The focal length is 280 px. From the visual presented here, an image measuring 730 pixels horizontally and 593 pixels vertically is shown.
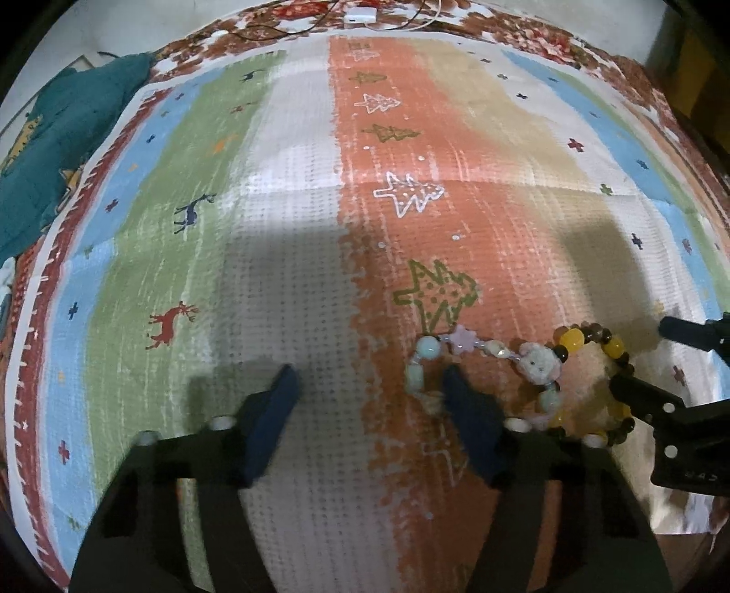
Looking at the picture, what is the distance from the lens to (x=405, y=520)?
0.291ft

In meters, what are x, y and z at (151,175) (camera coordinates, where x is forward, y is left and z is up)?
(0.183, 0.204, 0.117)

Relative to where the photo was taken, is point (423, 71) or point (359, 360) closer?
point (359, 360)

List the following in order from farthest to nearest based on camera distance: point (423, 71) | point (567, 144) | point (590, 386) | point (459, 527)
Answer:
1. point (423, 71)
2. point (567, 144)
3. point (590, 386)
4. point (459, 527)

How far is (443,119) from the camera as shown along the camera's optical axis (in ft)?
0.652

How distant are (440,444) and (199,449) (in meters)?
0.090

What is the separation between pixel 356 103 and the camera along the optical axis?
8.23 inches

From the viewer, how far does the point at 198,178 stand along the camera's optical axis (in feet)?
0.564

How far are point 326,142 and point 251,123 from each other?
9.0 centimetres

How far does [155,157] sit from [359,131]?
212mm

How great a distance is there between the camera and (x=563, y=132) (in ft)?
0.676

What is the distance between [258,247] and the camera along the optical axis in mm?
142

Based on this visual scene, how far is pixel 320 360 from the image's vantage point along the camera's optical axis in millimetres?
118

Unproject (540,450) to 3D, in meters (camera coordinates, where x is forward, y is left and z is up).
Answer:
(0.062, -0.050, -0.043)

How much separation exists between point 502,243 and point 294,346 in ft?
0.402

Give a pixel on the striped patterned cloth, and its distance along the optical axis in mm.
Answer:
(283,256), 140 mm

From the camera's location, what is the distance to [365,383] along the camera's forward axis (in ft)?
0.374

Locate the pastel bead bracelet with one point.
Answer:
[484, 370]

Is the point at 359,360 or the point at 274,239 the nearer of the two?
the point at 359,360
